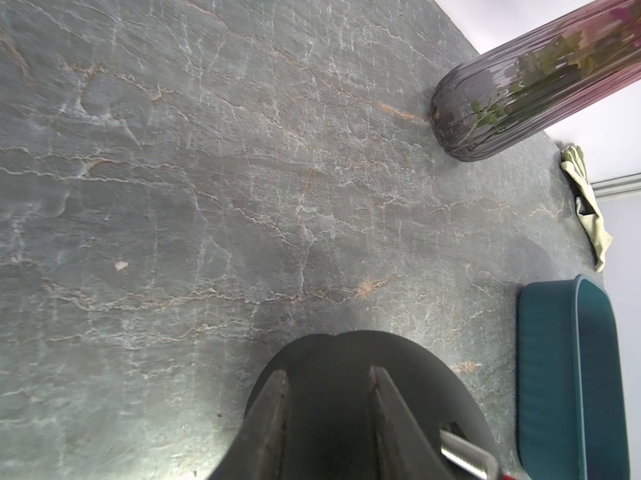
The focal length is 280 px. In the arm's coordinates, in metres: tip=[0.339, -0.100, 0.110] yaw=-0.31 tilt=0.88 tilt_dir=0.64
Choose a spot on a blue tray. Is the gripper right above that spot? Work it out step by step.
Blue tray: pixel (570, 395)
Going straight down, the gripper lands at: (236, 346)
Error right in the picture ~ 0.338 m
Error up in the picture ~ -0.071 m
Picture right, in the arm's axes = (cos(yaw), sin(yaw)) = (cos(-0.31), sin(-0.31)) = (0.952, -0.305)
Picture up, in the arm's axes = (-sin(yaw), cos(yaw)) = (0.305, 0.952)
Move = error right * picture right + error up * picture up = 0.338 * (0.952, -0.305) + (-0.071) * (0.305, 0.952) = (0.300, -0.171) m
New position = tip + move = (0.339, -0.100) + (0.300, -0.171) = (0.639, -0.271) m
Length of the move = sqrt(0.300**2 + (-0.171)**2) = 0.345 m
Lined up (within 0.02 m)? 0.345 >= 0.02, so no
